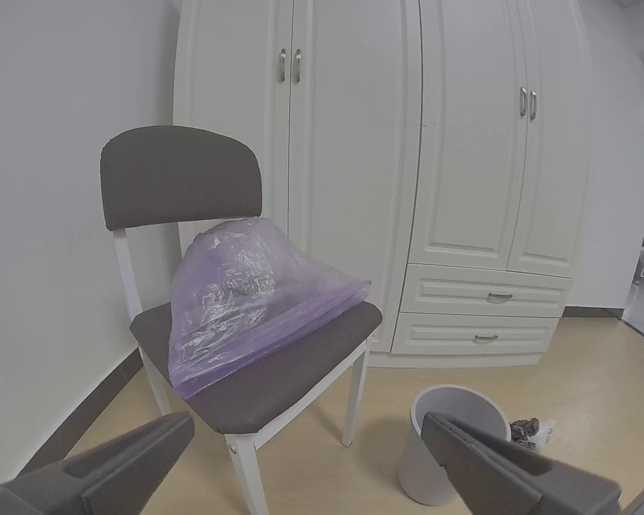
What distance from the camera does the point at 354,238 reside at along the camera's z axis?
81.8 cm

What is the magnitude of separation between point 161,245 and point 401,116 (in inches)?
40.94

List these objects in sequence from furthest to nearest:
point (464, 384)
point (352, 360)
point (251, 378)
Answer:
point (464, 384)
point (352, 360)
point (251, 378)

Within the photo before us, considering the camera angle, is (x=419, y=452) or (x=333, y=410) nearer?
(x=419, y=452)

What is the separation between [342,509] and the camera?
409mm

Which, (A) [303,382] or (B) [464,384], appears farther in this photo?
(B) [464,384]

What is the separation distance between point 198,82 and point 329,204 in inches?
23.49

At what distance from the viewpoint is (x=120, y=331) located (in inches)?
28.76

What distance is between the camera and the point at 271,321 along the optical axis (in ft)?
1.098

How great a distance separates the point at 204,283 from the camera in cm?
32.1

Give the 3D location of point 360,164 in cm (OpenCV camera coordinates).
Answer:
(11.9, -28.6, 75.9)

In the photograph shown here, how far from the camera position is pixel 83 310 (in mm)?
577

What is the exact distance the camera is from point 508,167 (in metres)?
0.736

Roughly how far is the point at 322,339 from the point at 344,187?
1.770ft

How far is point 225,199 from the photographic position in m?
0.571

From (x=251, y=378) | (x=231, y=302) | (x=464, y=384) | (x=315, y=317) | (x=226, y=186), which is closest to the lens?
(x=251, y=378)

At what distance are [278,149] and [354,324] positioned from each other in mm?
587

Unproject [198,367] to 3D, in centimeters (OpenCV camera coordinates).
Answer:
(-13.9, 12.1, 24.7)

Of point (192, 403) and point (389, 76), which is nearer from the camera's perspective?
point (192, 403)

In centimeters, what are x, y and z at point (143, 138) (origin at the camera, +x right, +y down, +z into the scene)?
(-33.6, -24.1, 40.2)

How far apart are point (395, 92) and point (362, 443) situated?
1043 millimetres

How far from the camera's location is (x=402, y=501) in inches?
16.70

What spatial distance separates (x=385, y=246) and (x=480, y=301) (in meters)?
0.436
